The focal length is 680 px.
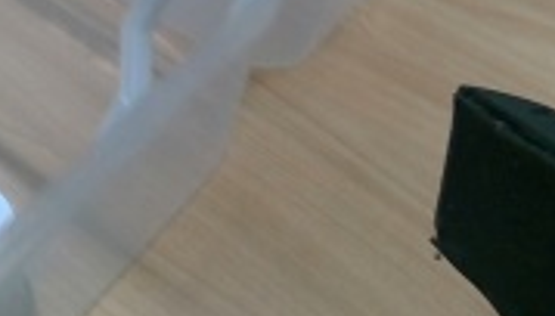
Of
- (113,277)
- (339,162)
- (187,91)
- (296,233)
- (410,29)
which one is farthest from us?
(410,29)

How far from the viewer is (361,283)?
0.870 feet

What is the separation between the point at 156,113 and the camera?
0.17 metres

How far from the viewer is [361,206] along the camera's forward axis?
0.28 meters

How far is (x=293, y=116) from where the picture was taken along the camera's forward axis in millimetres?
304

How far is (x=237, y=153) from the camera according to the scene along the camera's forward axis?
28.6 centimetres

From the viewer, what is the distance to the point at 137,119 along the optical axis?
6.68 inches

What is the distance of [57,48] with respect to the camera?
11.77 inches

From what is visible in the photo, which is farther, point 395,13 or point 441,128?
point 395,13

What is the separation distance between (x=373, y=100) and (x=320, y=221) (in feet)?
0.23

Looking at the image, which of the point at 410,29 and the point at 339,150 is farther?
the point at 410,29

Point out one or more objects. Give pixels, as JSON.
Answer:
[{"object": "wall", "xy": [131, 187]}]

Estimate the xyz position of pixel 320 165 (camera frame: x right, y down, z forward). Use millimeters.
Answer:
(16, 3, 291)

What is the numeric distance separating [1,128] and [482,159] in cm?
22.3

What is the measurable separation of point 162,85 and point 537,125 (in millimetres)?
105

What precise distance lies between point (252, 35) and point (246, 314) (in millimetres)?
104

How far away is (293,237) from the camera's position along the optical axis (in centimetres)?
27.0

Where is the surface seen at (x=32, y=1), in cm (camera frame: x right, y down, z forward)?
(-12.0, -7.7, 31.3)
